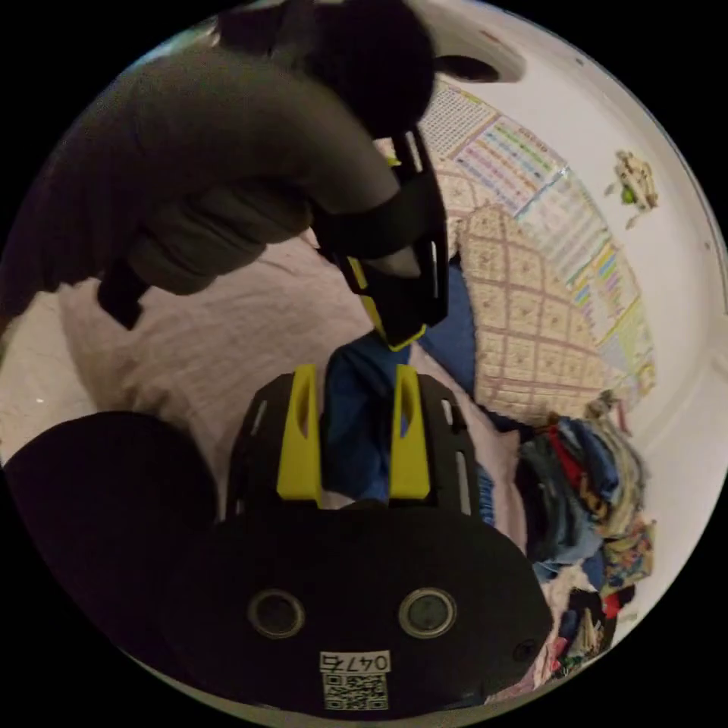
distance from camera to the surface at 468,198? 59 cm
How much distance separates the camera from the surface at 456,297? 67 cm
For this image, determine the depth of the surface at 190,359. 21 cm
Pick the farther one: the surface at 540,307 or the surface at 309,277. The surface at 540,307
how far apart the surface at 468,198 and the surface at 503,389 73 cm
how far away is the surface at 503,389 from the camera in this shot 69 cm
What depth does the camera see the surface at 313,280 at? 53 cm
Give an estimate of the distance between the surface at 456,297 and the surface at 190,359. 75 cm
